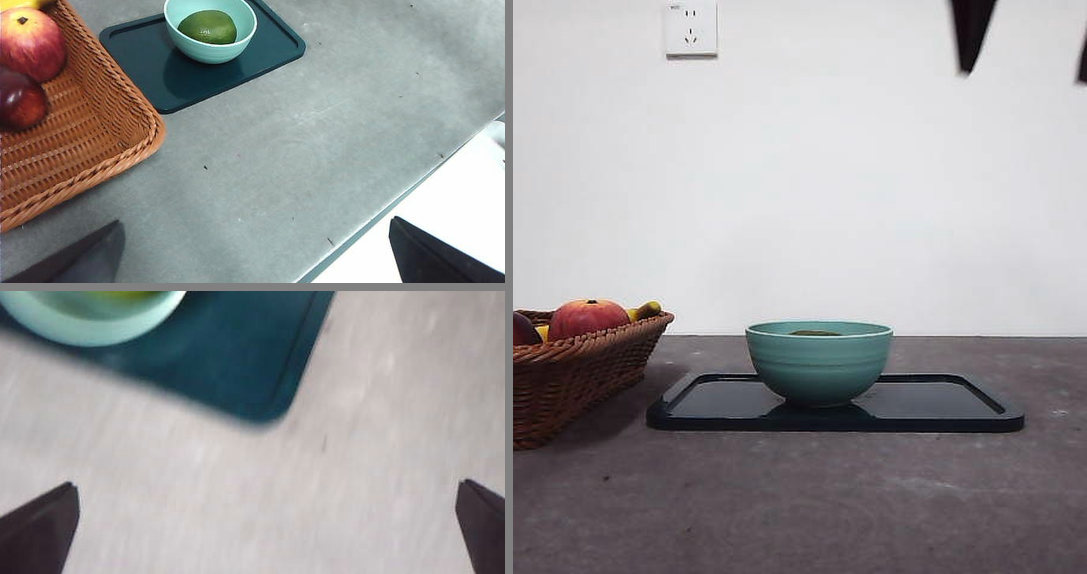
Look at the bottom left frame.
1. how much further forward from the jaw tips to the bowl located at [30, 306]
Reply in plain English.
Something like 19.5 cm.
2. In this wrist-cam shot, is the bowl located at [30, 306] right of the fingers?
no
